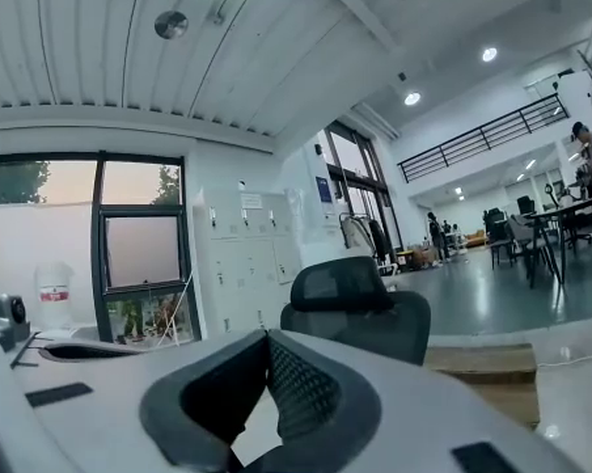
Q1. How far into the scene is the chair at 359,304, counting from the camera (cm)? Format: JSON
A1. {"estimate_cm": 57.5}

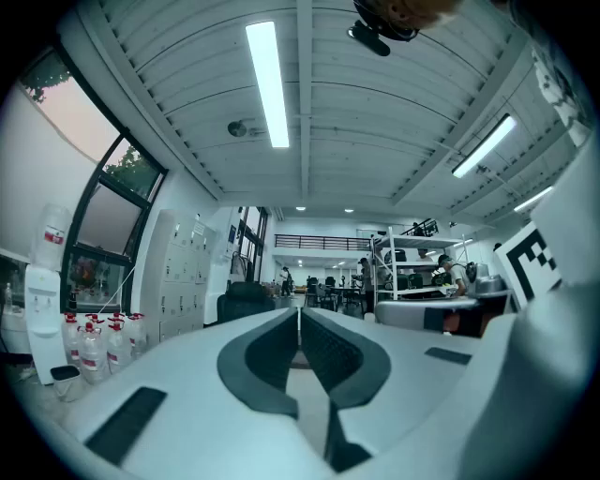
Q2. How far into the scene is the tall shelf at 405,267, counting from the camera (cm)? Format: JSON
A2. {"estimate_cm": 201.1}

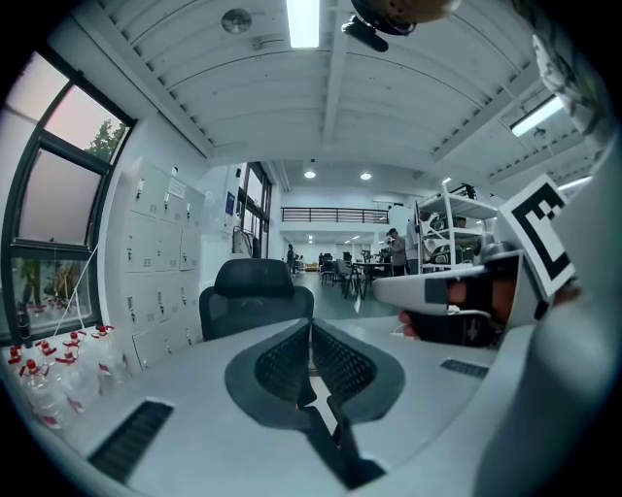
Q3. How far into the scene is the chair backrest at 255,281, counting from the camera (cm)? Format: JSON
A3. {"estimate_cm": 60.5}

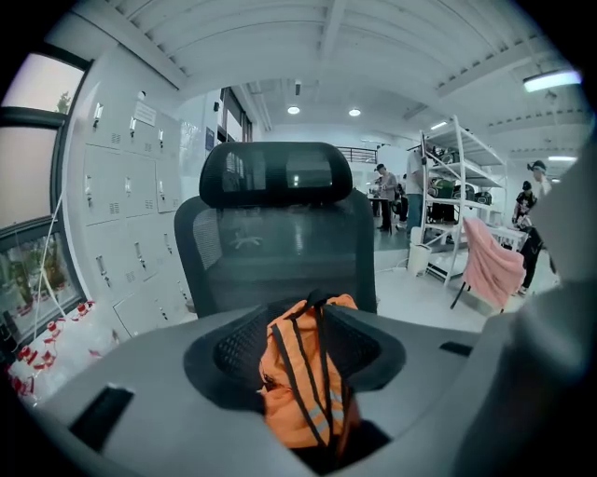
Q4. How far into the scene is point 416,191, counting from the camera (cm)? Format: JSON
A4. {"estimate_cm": 181.1}

